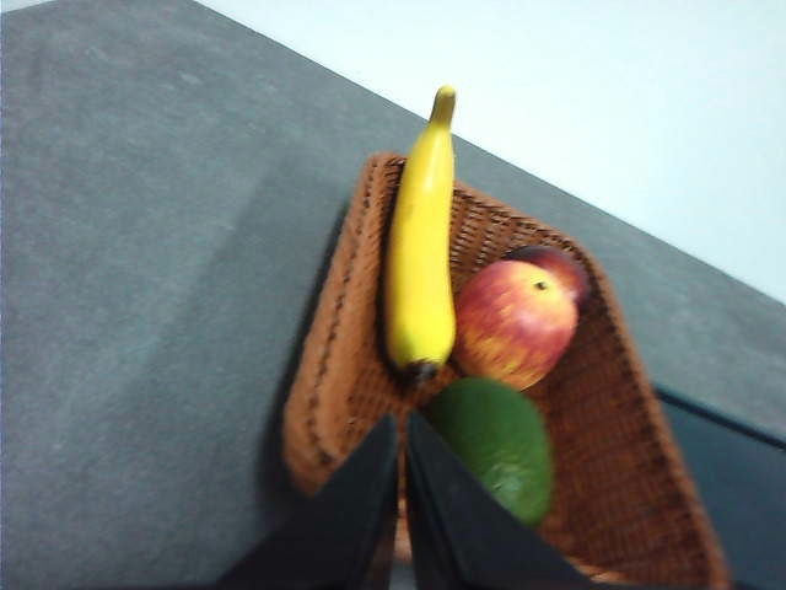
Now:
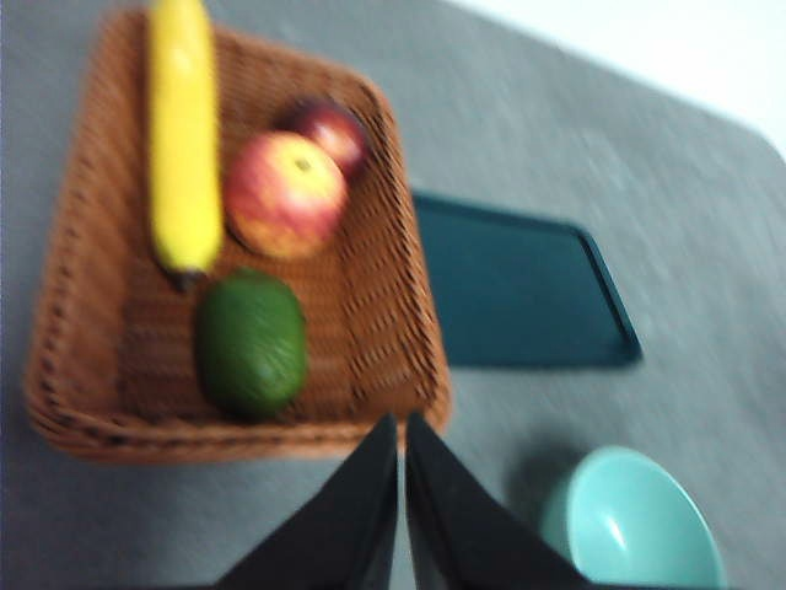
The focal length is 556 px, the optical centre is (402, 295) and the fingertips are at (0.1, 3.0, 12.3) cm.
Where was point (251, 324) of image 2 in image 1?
[498, 420]
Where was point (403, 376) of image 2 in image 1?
[653, 547]
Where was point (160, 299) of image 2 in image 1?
[380, 399]
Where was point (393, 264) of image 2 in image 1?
[626, 412]
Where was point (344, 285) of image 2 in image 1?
[561, 437]
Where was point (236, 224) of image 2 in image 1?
[464, 343]
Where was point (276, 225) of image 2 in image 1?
[512, 344]
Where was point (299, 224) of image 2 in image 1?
[533, 346]
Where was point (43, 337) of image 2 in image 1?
[311, 372]
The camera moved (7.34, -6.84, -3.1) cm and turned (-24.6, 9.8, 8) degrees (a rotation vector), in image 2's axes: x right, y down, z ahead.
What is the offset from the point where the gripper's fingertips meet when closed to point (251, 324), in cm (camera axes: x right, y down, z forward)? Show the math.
Match in image 1: (498, 420)
Lens distortion: small
Corrected for the turn = (498, 420) rotated by (24.6, -9.8, -8) degrees = (400, 170)
Parallax in y = 170 - 324 = -154 px
Pixels from centre = 170 - 295 = -125 px
Depth = (focal length · move down - pixels from centre · move ahead) / parallax = (556 · (-6.84) - (-125) · (-3.1)) / (-154) = (-3803.04 - 387.5) / (-154) = -4190.54 / (-154) = 27.2 cm
Right of the camera = (x - centre x) · depth / focal length = (251 - 402) · 27.2 / 556 = -7.4 cm
Down from the camera = (y - centre y) · depth / focal length = (324 - 295) · 27.2 / 556 = 1.4 cm
From the fingertips = (right, down, depth) - fingertips = (-7.4, 1.4, 27.2) - (0.1, 3.0, 12.3) = (-7.5, -1.6, 14.9) cm
Is that point where the fingertips would close? no
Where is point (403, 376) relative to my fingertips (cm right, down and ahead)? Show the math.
Match in image 1: (653, 547)
Lens distortion: small
Corrected for the turn = (653, 547) rotated by (24.6, -9.8, -8) degrees = (543, 261)
Parallax in x = 543 - 403 = 140 px
Pixels from centre = 543 - 402 = 141 px
Depth = (focal length · move right - pixels from centre · move ahead) / parallax = (556 · 7.34 - 141 · (-3.1)) / 140 = (4081.04 - (-437.1)) / 140 = 4518.14 / 140 = 32.3 cm
Right of the camera = (x - centre x) · depth / focal length = (403 - 402) · 32.3 / 556 = 0.1 cm
Down from the camera = (y - centre y) · depth / focal length = (376 - 295) · 32.3 / 556 = 4.7 cm
From the fingertips = (right, down, depth) - fingertips = (0.1, 4.7, 32.3) - (0.1, 3.0, 12.3) = (0.0, 1.7, 20.0) cm
Is that point where the fingertips would close? no
